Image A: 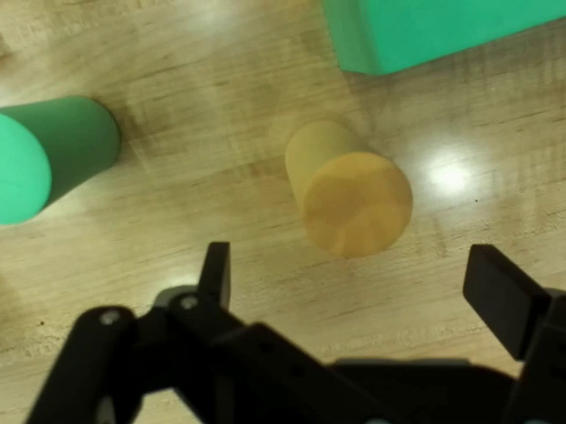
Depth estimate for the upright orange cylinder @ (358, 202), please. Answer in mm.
142
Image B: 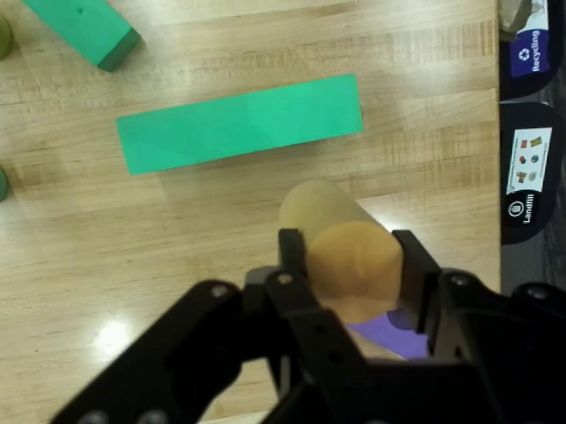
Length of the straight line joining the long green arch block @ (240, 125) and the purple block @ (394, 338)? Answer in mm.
215
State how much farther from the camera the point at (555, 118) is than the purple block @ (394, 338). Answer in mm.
513
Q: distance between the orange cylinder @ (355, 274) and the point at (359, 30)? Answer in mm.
253
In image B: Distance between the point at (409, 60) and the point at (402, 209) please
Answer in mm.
122
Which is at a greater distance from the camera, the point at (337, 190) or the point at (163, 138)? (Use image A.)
point at (163, 138)
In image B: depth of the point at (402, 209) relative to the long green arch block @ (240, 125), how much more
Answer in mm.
107
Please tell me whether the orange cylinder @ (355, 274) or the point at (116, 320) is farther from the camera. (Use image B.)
point at (116, 320)
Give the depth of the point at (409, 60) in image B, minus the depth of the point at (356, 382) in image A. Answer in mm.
267
